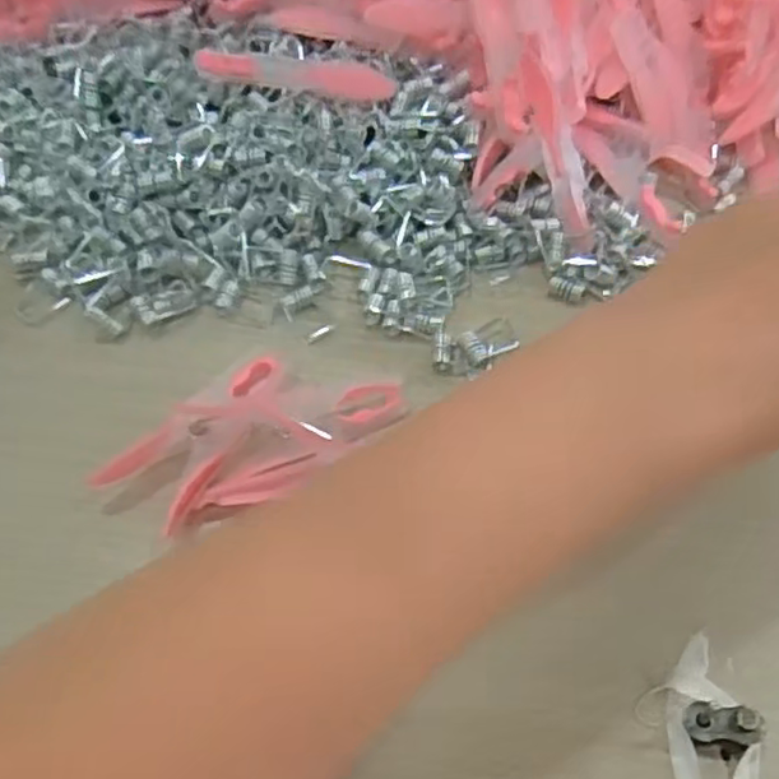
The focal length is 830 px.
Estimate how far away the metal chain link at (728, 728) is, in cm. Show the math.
Edge pixels: (683, 725), (764, 725)
Physical size ≈ 2.4 cm
Size in the image = 764 − 683 = 81 px
Depth = focal length × physical size ÷ size in the image = 830 × 2.4 ÷ 81 = 24.6 cm
